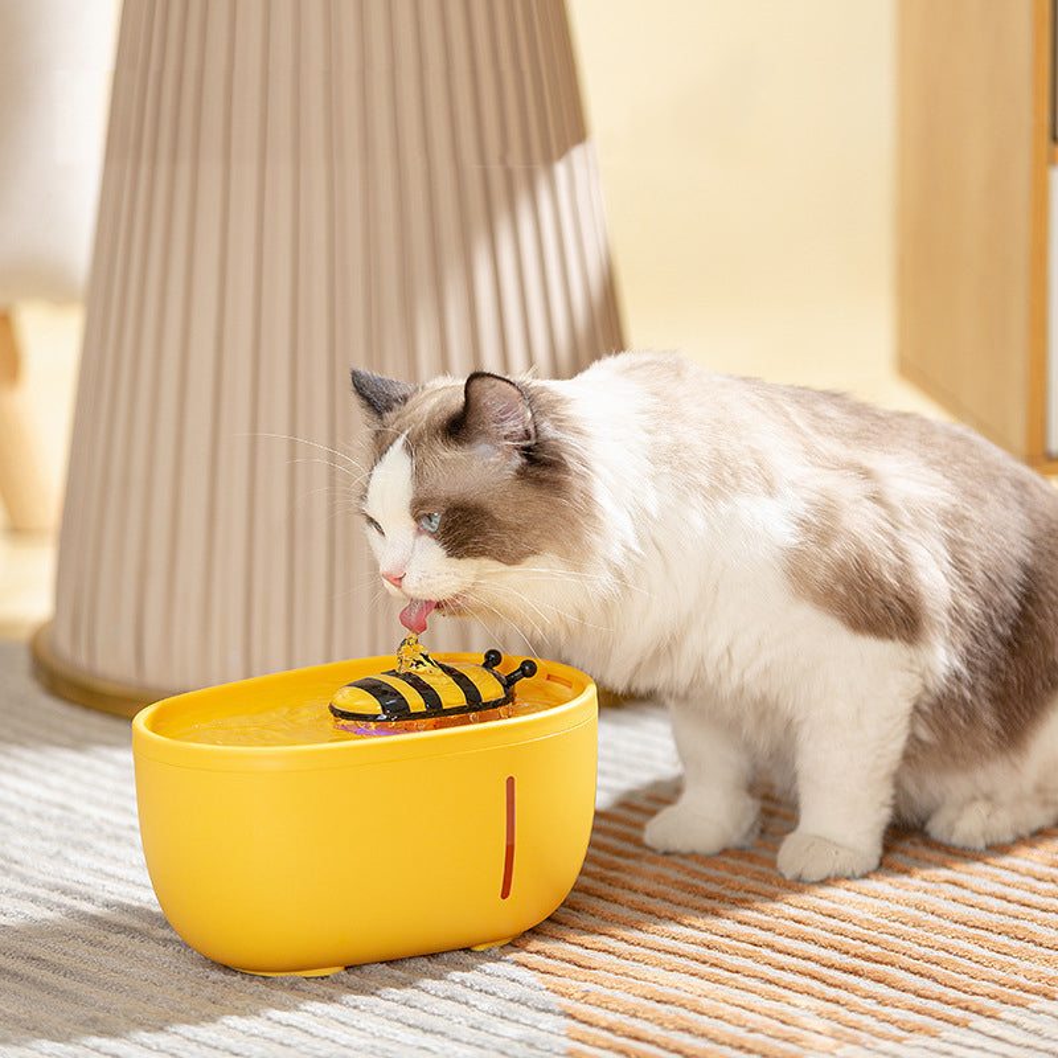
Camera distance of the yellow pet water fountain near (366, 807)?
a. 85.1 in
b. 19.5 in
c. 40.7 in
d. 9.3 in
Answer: c.
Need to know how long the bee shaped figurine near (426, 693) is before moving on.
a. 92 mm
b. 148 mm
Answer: a.
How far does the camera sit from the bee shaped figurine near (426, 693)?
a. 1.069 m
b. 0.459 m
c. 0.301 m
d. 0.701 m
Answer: a.
